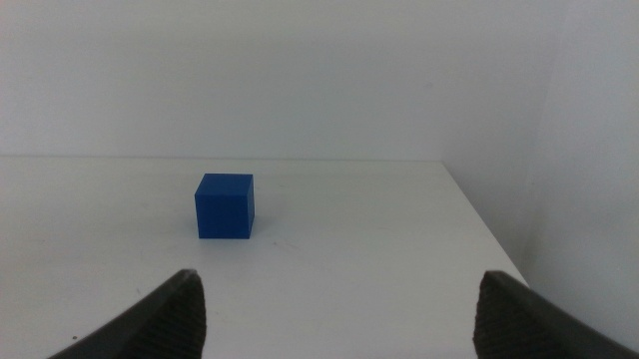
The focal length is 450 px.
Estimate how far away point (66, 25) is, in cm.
58.1
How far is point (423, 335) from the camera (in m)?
0.347
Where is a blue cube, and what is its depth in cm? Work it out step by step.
Location: (225, 205)
Edge pixels: (224, 174), (224, 237)
Apparent size = 237 - 174 = 63 px
Real size ≈ 6.8 cm
Depth = focal length × real size / apparent size = 450 × 6.8 / 63 = 48.6 cm
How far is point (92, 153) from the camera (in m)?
0.658
